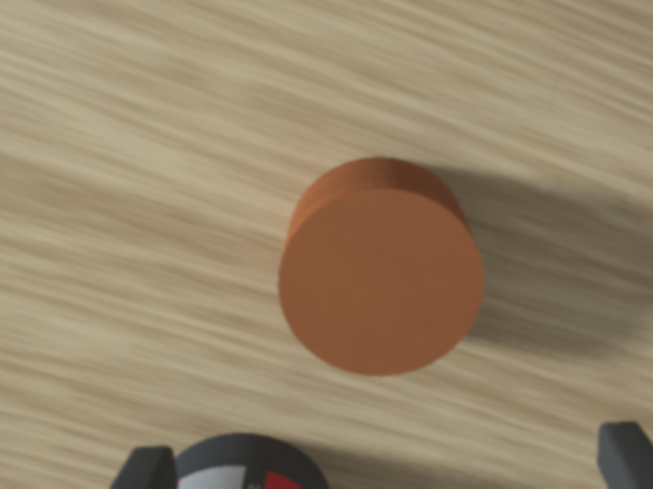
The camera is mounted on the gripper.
| jaw tips to the point at (x=415, y=171) forward along the tool axis | 7.5 cm |
| fingers to the point at (x=143, y=373) forward along the tool axis | 8.2 cm |
| lateral correction for the point at (x=143, y=373) | Left |
